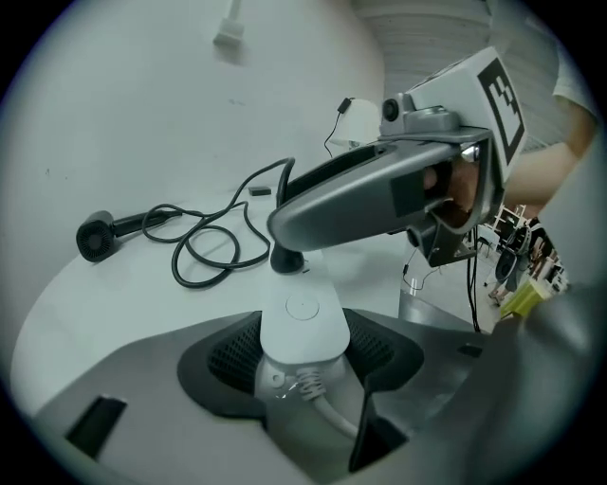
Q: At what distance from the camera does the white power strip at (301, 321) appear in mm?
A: The camera is 78mm from the white power strip at (301, 321).
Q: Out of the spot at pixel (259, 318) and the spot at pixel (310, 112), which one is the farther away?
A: Probably the spot at pixel (310, 112).
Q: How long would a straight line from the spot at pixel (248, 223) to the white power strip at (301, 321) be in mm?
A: I'd say 204mm.
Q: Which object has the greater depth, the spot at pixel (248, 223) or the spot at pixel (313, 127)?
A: Probably the spot at pixel (313, 127).
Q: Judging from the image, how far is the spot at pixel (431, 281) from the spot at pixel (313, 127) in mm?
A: That's roughly 2037mm.
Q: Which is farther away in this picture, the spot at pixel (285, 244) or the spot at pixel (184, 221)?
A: My answer is the spot at pixel (184, 221).
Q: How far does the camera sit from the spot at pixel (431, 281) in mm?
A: That's 1405mm.
